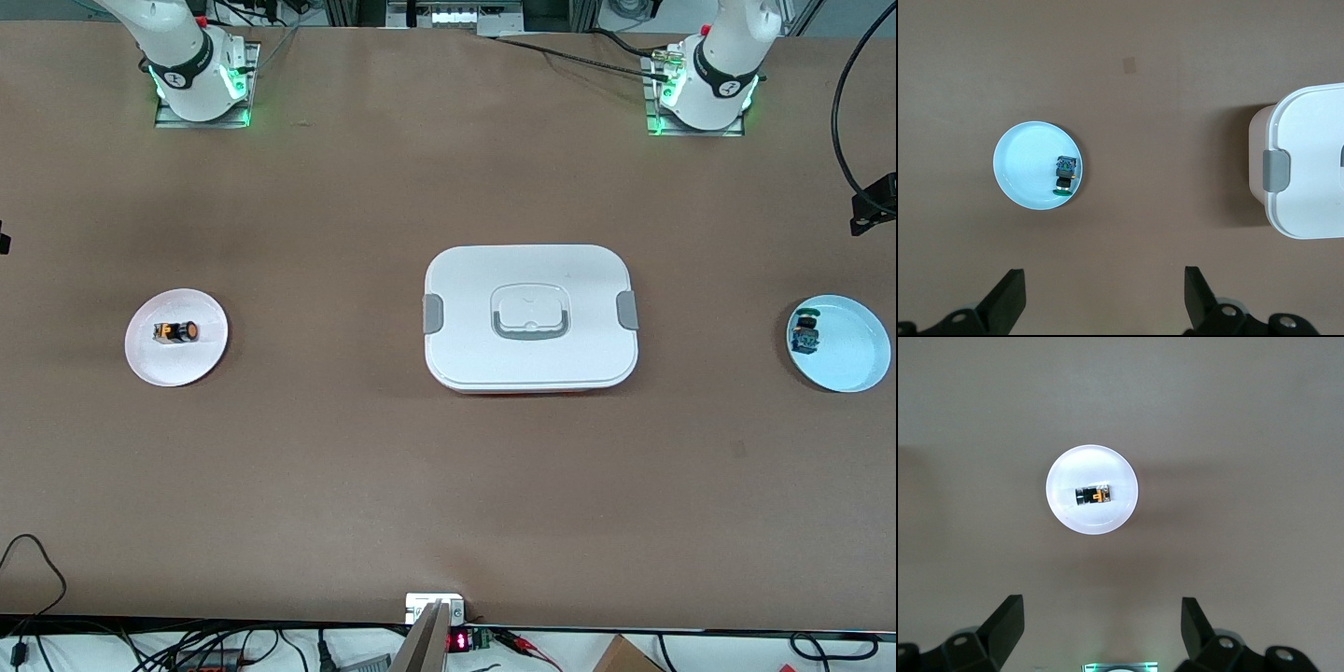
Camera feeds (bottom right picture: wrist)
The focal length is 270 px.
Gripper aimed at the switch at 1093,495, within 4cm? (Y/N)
N
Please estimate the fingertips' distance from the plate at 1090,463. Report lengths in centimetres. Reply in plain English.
The plate at 1090,463 sits 40.7cm from the gripper's fingertips.
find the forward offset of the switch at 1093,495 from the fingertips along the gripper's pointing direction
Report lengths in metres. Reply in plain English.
The approach depth from the fingertips to the switch at 1093,495 is about 0.369m.
